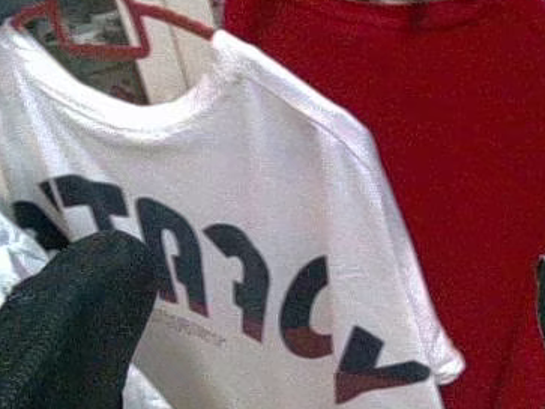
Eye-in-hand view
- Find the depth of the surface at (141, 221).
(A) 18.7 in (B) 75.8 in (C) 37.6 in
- A
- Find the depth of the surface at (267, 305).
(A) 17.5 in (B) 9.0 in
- A
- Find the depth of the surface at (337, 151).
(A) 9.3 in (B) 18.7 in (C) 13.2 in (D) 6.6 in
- C
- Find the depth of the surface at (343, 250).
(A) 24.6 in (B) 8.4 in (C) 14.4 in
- C
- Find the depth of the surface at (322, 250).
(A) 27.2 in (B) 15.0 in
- B
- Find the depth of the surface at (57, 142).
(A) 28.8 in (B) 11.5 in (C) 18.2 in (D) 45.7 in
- C
